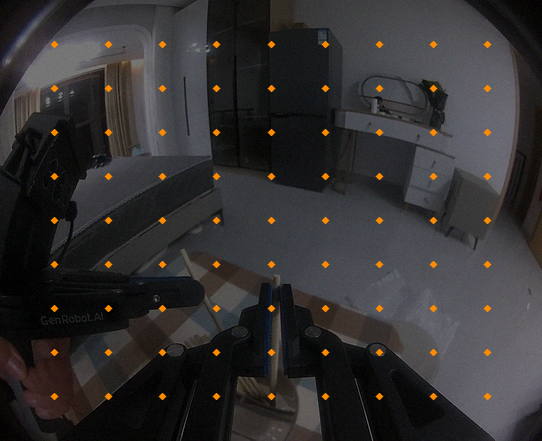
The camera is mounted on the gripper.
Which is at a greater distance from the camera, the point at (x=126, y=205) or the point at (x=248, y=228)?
point at (x=248, y=228)
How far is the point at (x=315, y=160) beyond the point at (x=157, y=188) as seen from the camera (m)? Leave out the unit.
0.77
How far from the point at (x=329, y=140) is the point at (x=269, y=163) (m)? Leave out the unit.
0.64
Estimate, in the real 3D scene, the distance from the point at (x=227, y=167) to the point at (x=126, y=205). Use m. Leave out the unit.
1.60
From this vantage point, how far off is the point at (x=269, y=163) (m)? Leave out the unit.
1.91
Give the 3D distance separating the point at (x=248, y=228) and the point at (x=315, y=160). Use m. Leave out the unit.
0.79
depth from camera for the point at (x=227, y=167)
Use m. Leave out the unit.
2.16
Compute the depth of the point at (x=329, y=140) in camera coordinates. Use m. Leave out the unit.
1.50
